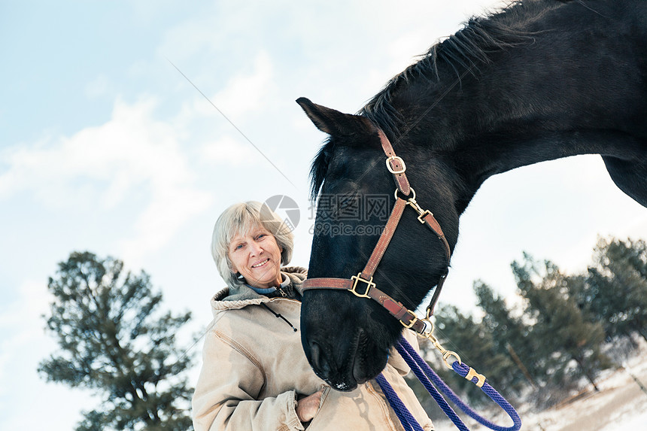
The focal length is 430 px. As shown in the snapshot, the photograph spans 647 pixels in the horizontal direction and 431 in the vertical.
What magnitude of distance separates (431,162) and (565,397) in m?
36.2

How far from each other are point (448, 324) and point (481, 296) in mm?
4443

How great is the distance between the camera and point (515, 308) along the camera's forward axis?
32.7 m

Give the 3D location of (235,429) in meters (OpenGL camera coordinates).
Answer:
(-0.38, -0.94, -1.87)

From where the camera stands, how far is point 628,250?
127 ft

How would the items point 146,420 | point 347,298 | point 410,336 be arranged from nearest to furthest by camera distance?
point 347,298
point 410,336
point 146,420

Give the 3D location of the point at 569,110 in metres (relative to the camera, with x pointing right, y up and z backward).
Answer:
(1.19, 0.51, -2.06)

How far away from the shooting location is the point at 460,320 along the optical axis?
2992 cm

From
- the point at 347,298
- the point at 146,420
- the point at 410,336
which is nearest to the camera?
the point at 347,298

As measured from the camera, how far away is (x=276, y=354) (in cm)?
209

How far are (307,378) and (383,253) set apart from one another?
0.73 meters

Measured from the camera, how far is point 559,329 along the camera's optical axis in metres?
30.6

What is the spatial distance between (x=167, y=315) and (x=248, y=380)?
1323 cm

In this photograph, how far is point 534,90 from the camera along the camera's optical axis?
2.06 meters

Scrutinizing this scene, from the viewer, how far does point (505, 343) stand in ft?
105

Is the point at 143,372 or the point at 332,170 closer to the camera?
the point at 332,170

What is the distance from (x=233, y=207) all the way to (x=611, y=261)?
43.9 meters

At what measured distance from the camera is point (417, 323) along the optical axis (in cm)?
191

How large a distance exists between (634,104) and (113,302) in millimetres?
15238

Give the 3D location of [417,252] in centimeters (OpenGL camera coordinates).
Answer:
(43, -17, -194)

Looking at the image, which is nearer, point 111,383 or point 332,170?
point 332,170

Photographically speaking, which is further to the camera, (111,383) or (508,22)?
(111,383)

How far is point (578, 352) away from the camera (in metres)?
30.2
